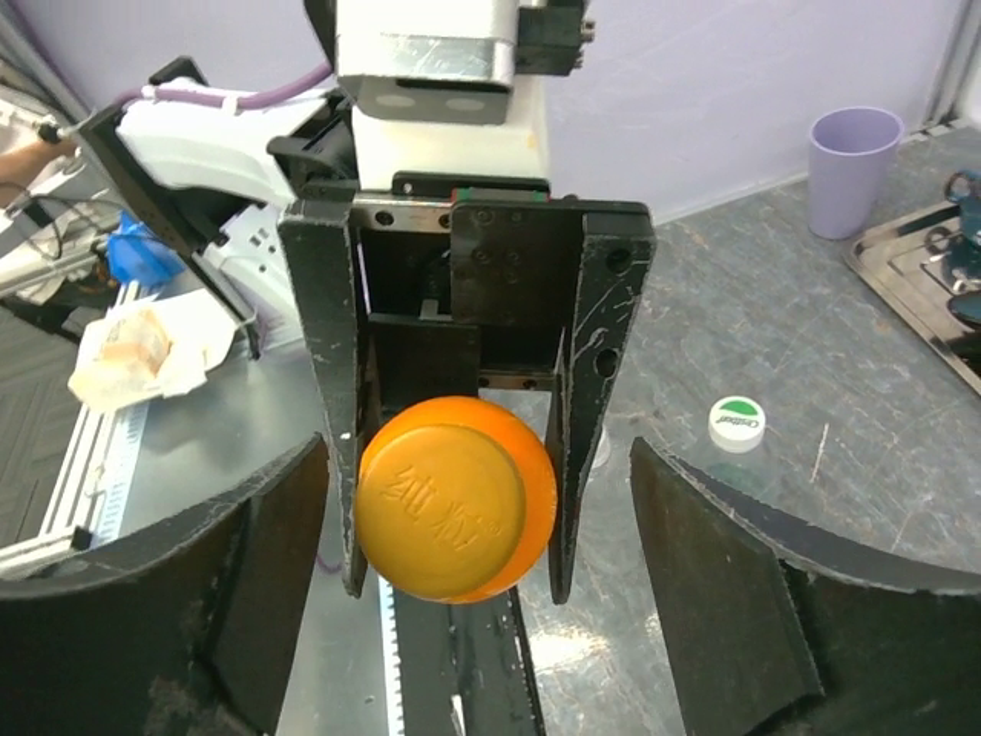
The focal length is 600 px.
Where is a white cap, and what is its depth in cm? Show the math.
Position in the image: (738, 420)
Edges: (708, 424), (765, 424)
Size in pixels = 765 − 708 = 57 px
Actual size ≈ 3.2 cm
Depth = focal length × actual size ÷ size in pixels = 600 × 3.2 ÷ 57 = 33.7 cm
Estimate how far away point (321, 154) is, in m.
0.297
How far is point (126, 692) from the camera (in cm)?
6.6
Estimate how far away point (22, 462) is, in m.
2.166
